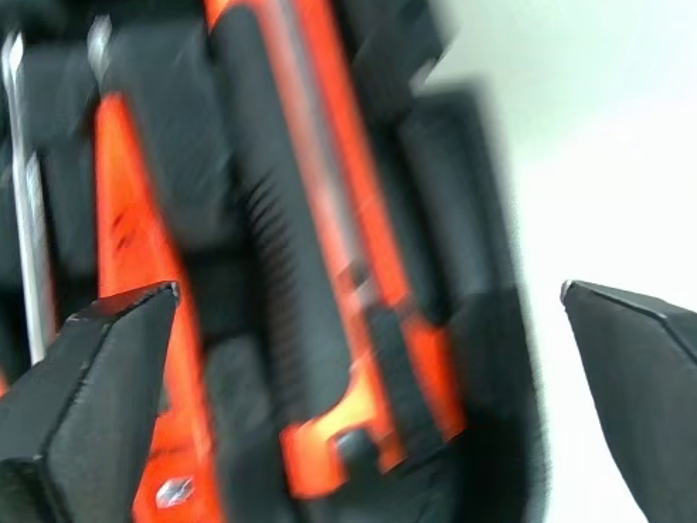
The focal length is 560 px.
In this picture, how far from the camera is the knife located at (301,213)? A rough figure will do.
114 millimeters

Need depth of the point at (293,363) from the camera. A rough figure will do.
109 millimeters

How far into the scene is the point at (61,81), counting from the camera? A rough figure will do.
116 millimeters

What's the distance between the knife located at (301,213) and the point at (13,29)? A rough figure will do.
75 millimeters

